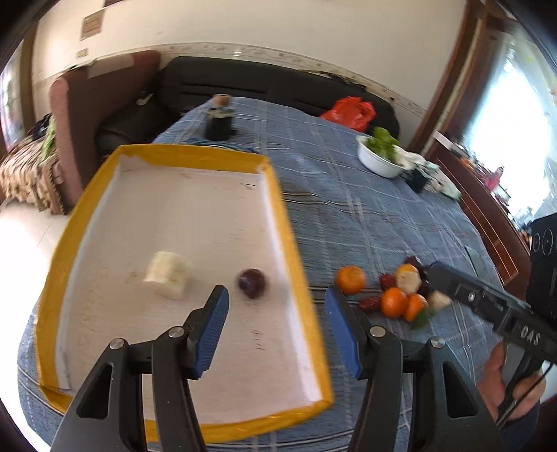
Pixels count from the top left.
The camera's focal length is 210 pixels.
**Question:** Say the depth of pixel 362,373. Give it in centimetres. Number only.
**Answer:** 5.5

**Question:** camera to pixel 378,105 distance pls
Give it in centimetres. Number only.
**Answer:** 127.0

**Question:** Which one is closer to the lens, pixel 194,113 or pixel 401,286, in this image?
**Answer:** pixel 401,286

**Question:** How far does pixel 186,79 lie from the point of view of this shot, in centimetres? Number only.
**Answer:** 111.1

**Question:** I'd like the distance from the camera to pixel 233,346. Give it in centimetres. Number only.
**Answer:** 16.0

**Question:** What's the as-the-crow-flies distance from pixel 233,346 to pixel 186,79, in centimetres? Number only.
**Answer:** 162.6

